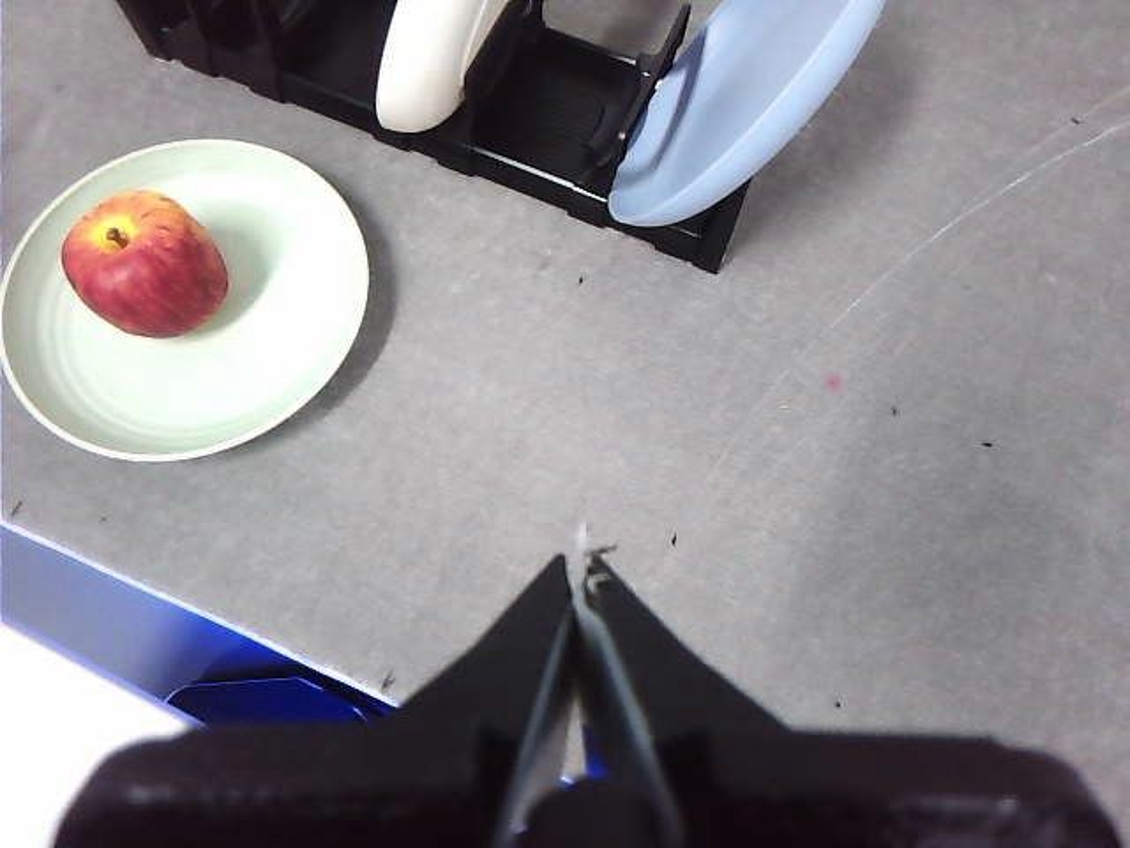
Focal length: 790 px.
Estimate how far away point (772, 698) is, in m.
0.402
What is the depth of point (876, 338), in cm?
47.1
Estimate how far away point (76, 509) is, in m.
0.422
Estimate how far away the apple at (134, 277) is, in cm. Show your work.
Actual size ≈ 7.0 cm
Edges: (96, 316), (195, 218)
Size in pixels = sqrt((195 - 96)^2 + (316 - 218)^2) = 139 px
Depth = focal length * actual size / size in pixels = 790 * 7.0 / 139 = 39.8 cm
